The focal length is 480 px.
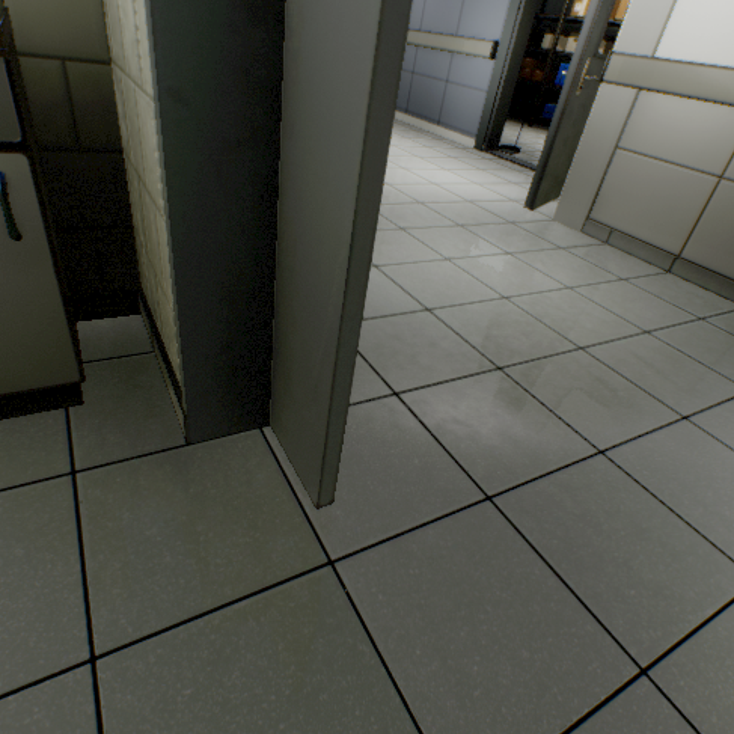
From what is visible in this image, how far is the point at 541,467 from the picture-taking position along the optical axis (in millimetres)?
1512

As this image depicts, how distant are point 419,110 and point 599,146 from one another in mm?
4211

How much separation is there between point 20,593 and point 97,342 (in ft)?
3.11

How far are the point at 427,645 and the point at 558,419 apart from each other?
99cm

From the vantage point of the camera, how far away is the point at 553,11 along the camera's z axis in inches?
352

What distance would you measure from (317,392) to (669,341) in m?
2.05

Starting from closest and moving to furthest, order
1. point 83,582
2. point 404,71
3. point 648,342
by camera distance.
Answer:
point 83,582 < point 648,342 < point 404,71

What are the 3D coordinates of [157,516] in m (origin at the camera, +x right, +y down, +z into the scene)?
(-0.51, 0.37, 1.17)

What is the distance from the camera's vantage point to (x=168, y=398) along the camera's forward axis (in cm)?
152

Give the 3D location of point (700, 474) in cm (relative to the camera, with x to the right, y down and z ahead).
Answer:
(109, 35, 160)

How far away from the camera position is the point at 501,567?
1198mm

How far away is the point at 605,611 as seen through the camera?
1.14m

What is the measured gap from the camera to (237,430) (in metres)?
1.44

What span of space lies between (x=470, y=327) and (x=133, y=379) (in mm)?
1409

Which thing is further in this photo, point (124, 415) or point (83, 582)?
point (124, 415)

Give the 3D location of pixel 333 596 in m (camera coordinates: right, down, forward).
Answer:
(-0.08, 0.51, 1.07)

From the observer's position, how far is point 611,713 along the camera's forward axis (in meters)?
0.96

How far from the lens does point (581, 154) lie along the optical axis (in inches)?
142

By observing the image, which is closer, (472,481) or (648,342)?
(472,481)

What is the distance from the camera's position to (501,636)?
3.46 ft

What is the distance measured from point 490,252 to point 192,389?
7.62ft

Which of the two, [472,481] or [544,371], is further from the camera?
[544,371]

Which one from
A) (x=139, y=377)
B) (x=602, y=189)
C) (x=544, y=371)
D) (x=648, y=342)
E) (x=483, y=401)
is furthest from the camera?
(x=602, y=189)
